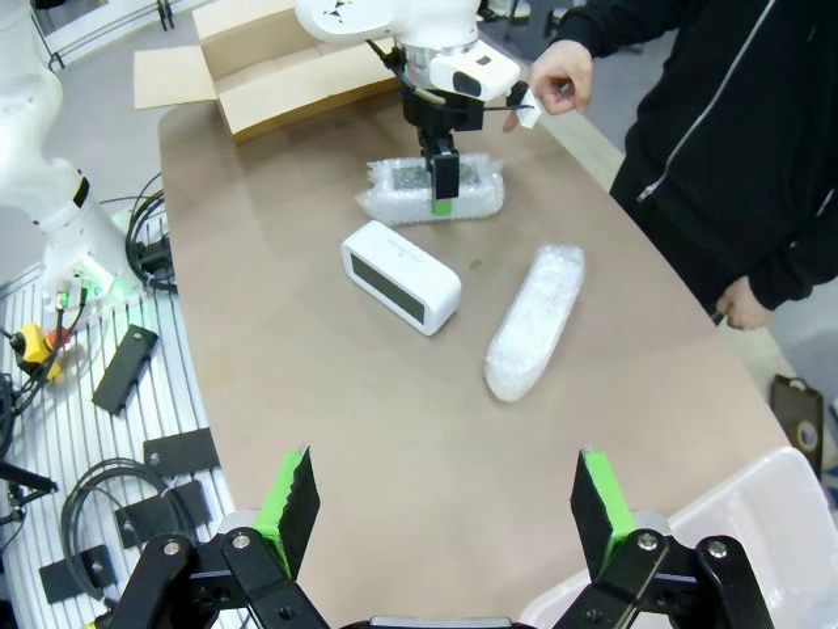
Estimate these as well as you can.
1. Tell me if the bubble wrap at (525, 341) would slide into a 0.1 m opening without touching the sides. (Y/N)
Y
